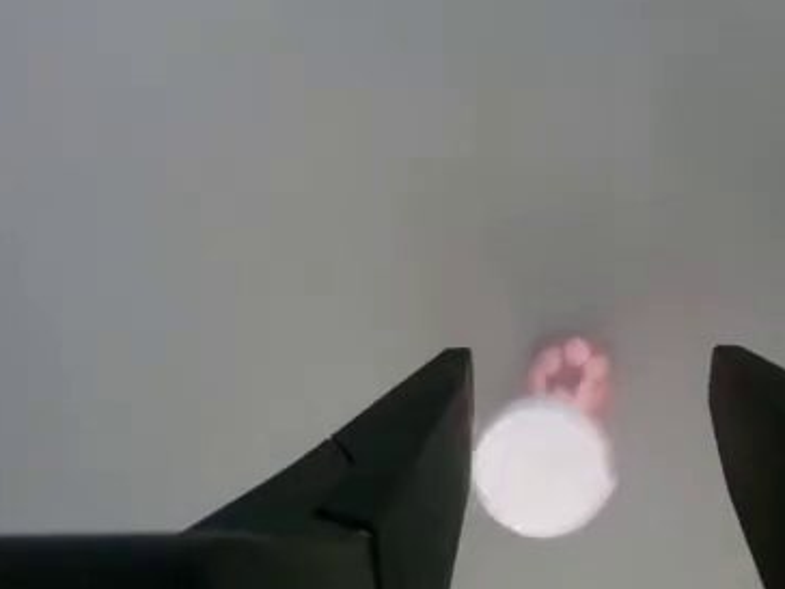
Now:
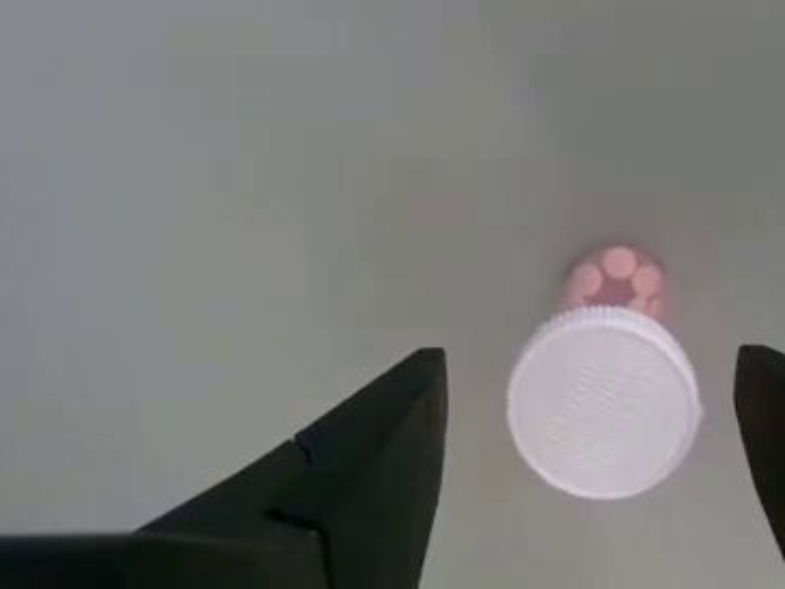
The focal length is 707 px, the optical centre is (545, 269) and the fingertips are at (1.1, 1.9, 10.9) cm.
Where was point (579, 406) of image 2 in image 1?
[529, 468]
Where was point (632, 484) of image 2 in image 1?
[564, 526]
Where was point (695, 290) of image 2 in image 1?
[634, 375]
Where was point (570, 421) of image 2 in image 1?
[522, 476]
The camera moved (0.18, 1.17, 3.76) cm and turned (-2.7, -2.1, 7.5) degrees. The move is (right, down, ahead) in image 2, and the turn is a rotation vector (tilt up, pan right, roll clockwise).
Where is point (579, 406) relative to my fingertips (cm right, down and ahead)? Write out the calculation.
Same point in image 1: (529, 468)
Lens distortion: small
With the camera's turn undone = (529, 468) rotated by (2.7, 2.1, -7.5) degrees = (579, 431)
Parallax in y = 431 − 406 = 25 px
Pixels from centre = 431 − 269 = 162 px
Depth = (focal length × move down − pixels from centre × move ahead) / parallax = (707 × 1.17 − 162 × 3.76) / 25 = (827.19 − 609.12) / 25 = 218.07 / 25 = 8.7 cm
Right of the camera = (x − centre x) × depth / focal length = (579 − 545) × 8.7 / 707 = 0.4 cm
Down from the camera = (y − centre y) × depth / focal length = (406 − 269) × 8.7 / 707 = 1.7 cm
Offset = (right, down, depth) − fingertips = (0.4, 1.7, 8.7) − (1.1, 1.9, 10.9) = (-0.7, -0.2, -2.2) cm
Between the fingers? yes
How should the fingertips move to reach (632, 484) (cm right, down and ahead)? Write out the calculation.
Same point in image 1: (564, 526)
Lens distortion: small, but the parallax is too slight for a reliable depth
Estimated depth ≈ 9.4 cm
Right of the camera = (x − centre x) × depth / focal length = (632 − 545) × 9.4 / 707 = 1.2 cm
Down from the camera = (y − centre y) × depth / focal length = (484 − 269) × 9.4 / 707 = 2.9 cm
Offset = (right, down, depth) − fingertips = (1.2, 2.9, 9.4) − (1.1, 1.9, 10.9) = (0.1, 1.0, -1.5) cm
Between the fingers? yes
